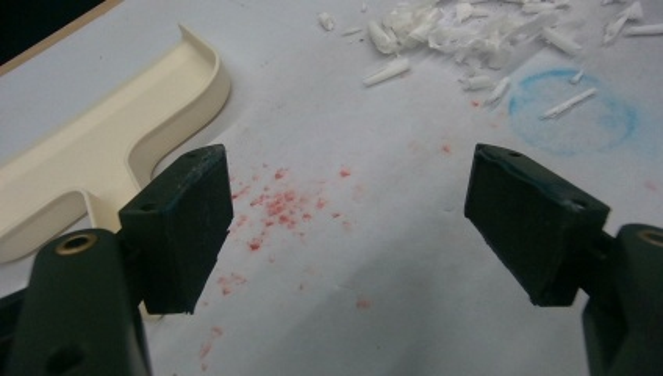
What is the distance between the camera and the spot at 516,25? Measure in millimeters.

171

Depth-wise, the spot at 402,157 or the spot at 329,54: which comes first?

spot at 402,157

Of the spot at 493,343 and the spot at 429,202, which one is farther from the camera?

spot at 429,202

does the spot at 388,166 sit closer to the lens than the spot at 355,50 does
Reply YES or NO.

YES.

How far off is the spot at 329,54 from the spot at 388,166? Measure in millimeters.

94

